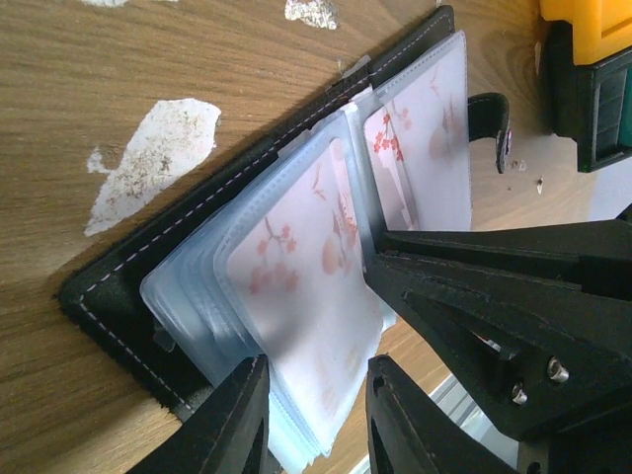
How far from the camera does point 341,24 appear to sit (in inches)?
4.27

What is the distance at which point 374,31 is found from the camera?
0.392 feet

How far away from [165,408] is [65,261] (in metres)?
0.047

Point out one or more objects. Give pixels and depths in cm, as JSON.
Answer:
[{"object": "open holder", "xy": [108, 291], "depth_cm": 7.6}]

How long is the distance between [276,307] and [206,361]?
0.021 m

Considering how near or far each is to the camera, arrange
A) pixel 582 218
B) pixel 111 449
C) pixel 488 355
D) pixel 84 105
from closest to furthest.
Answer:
pixel 84 105 < pixel 111 449 < pixel 488 355 < pixel 582 218

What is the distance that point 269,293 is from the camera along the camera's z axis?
93 mm

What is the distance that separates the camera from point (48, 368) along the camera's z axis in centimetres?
7.4

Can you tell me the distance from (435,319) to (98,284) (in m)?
0.106

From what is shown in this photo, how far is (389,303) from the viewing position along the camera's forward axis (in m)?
0.139

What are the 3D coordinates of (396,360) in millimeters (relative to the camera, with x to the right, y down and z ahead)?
(41, 60, 194)

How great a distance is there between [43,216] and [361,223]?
0.089 meters

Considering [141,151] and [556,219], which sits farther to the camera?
[556,219]

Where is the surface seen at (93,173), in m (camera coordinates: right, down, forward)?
(-0.041, -0.013, 0.072)

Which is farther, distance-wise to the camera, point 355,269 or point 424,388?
point 424,388

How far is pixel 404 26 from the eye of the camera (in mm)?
130

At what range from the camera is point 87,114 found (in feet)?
0.224

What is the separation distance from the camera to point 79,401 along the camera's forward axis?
0.263ft
